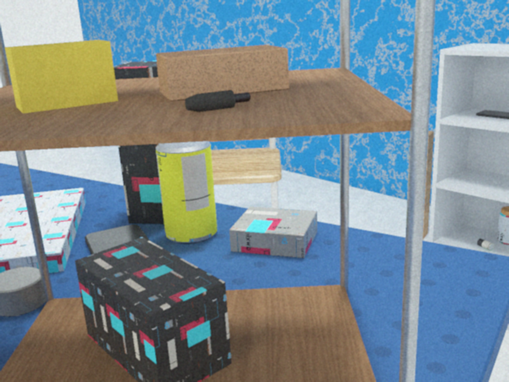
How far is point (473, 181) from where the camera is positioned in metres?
1.85

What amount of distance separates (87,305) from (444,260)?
37.5 cm

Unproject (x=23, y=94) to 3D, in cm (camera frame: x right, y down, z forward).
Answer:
(-14.3, -6.0, 33.5)

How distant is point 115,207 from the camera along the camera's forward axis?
80.9cm

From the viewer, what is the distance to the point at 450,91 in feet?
5.89

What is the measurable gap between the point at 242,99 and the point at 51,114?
0.12m

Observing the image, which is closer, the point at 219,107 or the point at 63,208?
the point at 219,107

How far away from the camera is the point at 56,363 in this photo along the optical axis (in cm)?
44.8

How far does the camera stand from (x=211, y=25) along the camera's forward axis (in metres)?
3.79

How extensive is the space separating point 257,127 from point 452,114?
1725 mm

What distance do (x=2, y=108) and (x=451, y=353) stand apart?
0.39 meters

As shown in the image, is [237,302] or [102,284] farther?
[237,302]

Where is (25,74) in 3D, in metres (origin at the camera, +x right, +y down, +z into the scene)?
(-0.140, -0.071, 0.333)

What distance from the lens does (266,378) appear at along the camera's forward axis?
1.365ft

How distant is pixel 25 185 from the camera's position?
0.51 metres

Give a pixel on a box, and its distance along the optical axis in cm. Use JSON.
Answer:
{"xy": [155, 313], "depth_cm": 37.3}

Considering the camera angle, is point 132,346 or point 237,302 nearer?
point 132,346

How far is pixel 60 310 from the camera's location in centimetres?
52.6
